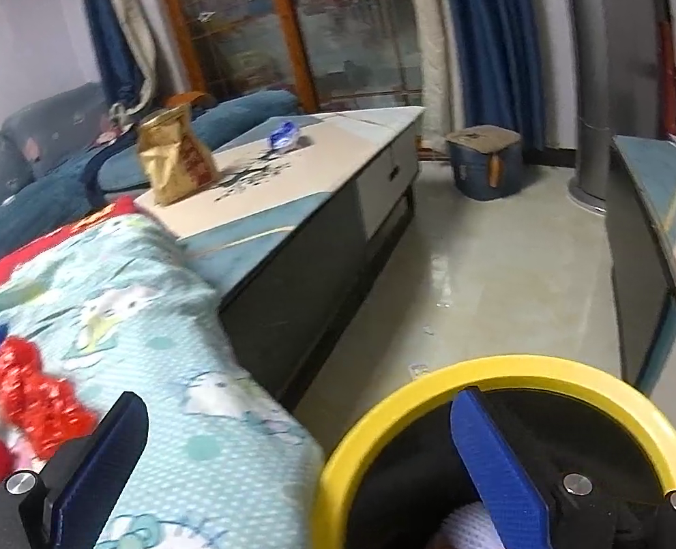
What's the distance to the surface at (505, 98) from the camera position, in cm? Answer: 163.8
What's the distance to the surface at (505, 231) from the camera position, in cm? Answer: 144.1
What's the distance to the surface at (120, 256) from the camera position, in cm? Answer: 42.8
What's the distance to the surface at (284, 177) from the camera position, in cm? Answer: 105.7
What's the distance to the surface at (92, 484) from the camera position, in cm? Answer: 6.7
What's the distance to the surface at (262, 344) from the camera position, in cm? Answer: 76.9
